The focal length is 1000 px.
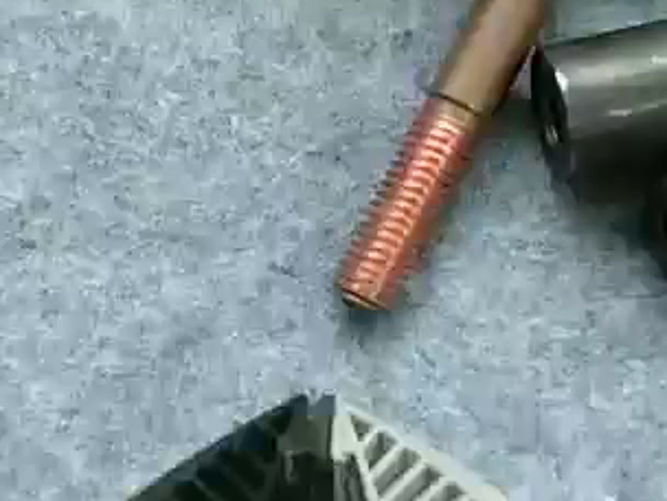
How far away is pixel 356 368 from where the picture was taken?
0.125 m

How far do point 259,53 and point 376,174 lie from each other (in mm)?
21

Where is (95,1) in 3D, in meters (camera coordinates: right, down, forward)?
(-0.030, -0.032, 0.128)

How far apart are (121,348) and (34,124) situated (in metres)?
0.030

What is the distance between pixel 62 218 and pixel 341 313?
0.037m

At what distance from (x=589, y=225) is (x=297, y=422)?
0.147 ft

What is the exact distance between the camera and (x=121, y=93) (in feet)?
0.417

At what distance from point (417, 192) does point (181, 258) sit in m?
0.031

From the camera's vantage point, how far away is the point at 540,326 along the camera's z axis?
0.126 m

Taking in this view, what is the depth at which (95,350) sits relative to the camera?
0.124 metres

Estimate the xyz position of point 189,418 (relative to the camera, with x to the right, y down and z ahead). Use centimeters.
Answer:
(-1.8, 2.1, 12.3)

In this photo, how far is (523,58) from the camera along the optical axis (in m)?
0.125

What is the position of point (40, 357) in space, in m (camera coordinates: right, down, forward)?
(-0.036, 0.013, 0.124)

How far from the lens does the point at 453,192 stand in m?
0.127

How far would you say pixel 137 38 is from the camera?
0.127m

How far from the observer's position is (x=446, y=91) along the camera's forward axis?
12.2 cm

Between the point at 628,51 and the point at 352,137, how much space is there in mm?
35

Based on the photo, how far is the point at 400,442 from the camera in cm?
11.3
